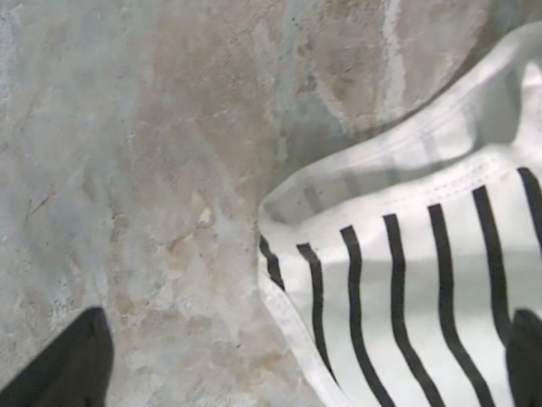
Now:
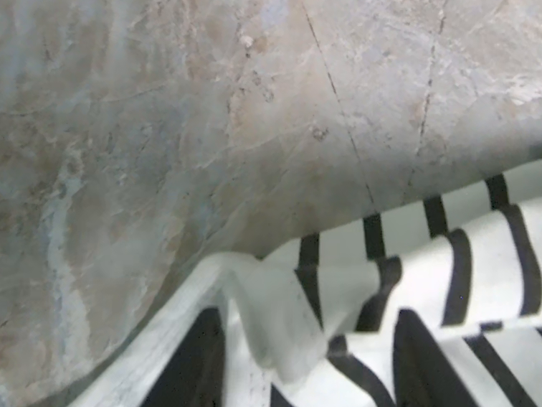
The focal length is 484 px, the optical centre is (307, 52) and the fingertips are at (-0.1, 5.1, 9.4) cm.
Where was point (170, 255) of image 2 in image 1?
[473, 40]
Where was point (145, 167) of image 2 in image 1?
out of view
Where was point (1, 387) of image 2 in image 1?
[341, 113]
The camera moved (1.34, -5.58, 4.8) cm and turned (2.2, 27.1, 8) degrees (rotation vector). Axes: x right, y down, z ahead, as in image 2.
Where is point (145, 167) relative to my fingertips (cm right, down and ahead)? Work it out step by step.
In image 1: out of view, so can't triangulate
Depth by eye ≈ 14.4 cm
Right of the camera ≈ -4.8 cm
Down from the camera ≈ 3.2 cm
From the fingertips = (right, down, depth) − fingertips = (-4.8, 3.2, 14.4) − (-0.1, 5.1, 9.4) = (-4.7, -1.9, 5.0) cm
Is that point where the fingertips would close? no
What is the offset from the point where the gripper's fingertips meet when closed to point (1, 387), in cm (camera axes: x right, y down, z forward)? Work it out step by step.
In image 1: (341, 113)
Lens distortion: small
Without the rotation = (341, 113) rotated by (-2.2, -27.1, -8) degrees = (112, 149)
Shift in y = 149 − 387 = -238 px
Pixels from centre = 149 − 52 = 97 px
Depth = (focal length × move down − pixels from centre × move ahead) ÷ shift = (484 × (-5.58) − 97 × 4.8) ÷ (-238) = (-2700.72 − 465.6) ÷ (-238) = -3166.32 ÷ (-238) = 13.3 cm
Right of the camera ≈ -8.4 cm
Down from the camera ≈ 8.6 cm
From the fingertips = (right, down, depth) − fingertips = (-8.4, 8.6, 13.3) − (-0.1, 5.1, 9.4) = (-8.3, 3.5, 3.9) cm
Is that point where the fingertips would close? no
